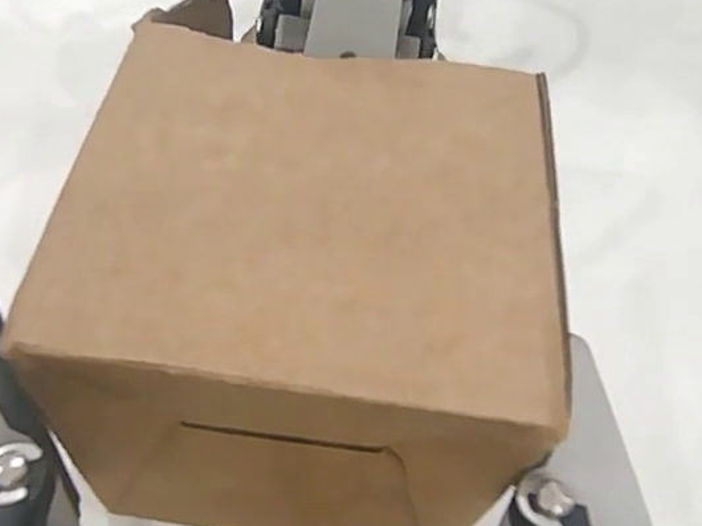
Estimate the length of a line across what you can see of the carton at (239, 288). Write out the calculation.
True span ≈ 7.8 cm
Opposite edges: (30, 263), (564, 328)
Apparent span = √((564 − 30)² + (328 − 263)²) = 538 px
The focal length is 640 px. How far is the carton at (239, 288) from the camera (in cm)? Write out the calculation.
Distance = focal length × true span ÷ apparent span = 640 × 7.8 ÷ 538 = 9.3 cm
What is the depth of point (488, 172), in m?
0.109
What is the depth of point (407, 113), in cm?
11.6
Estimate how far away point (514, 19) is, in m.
0.274
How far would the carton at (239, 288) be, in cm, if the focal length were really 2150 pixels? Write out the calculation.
Distance = focal length × true span ÷ apparent span = 2150 × 7.8 ÷ 538 = 31.2 cm
